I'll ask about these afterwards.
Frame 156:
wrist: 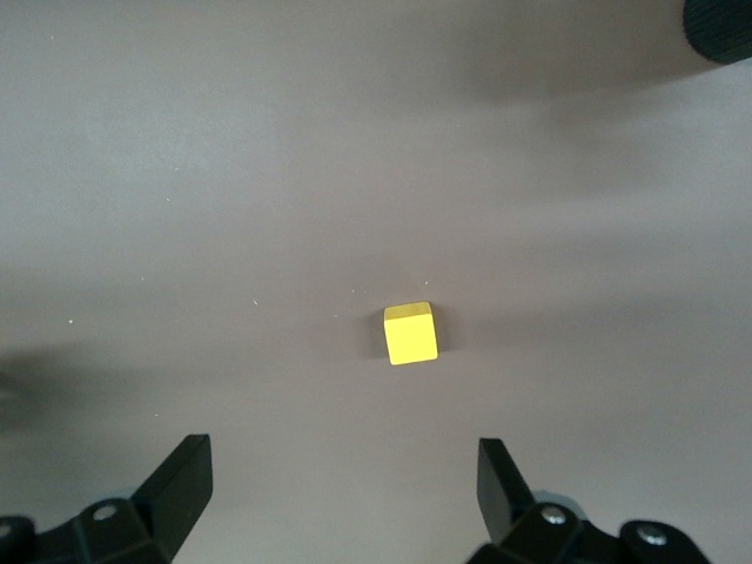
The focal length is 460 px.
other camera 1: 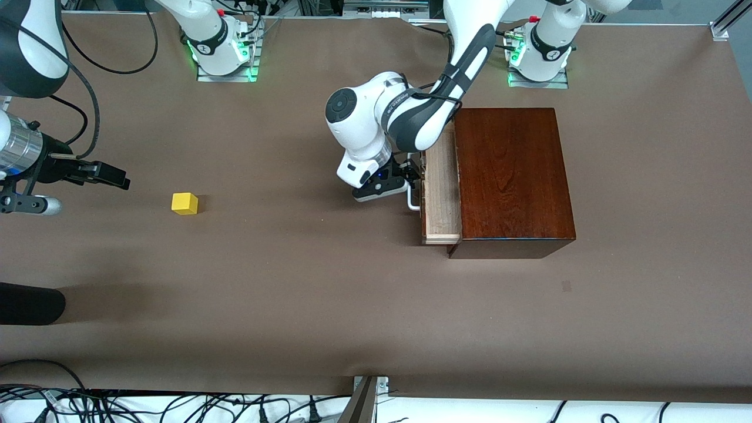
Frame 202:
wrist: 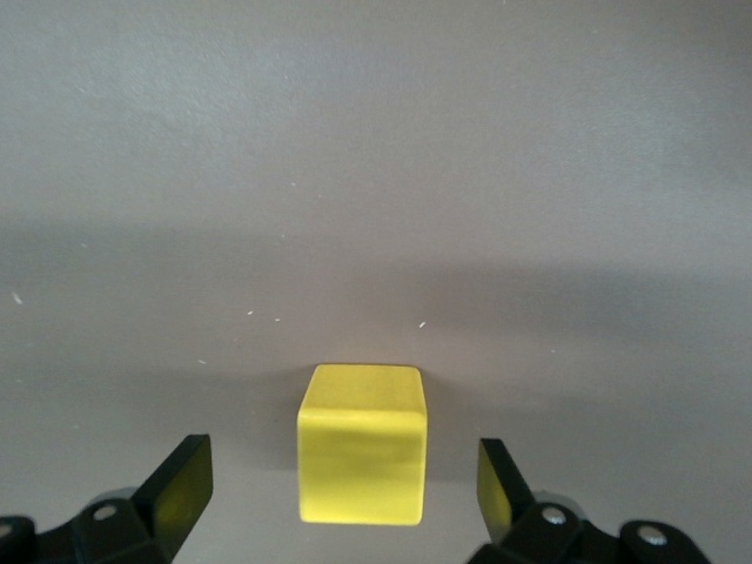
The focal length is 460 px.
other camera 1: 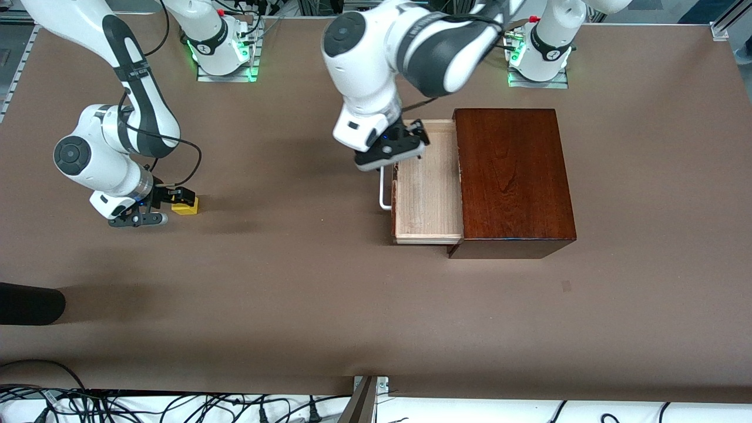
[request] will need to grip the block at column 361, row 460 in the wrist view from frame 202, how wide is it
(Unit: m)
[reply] Roughly 0.048 m
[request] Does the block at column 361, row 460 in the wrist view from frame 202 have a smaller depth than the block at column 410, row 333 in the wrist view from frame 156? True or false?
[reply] True
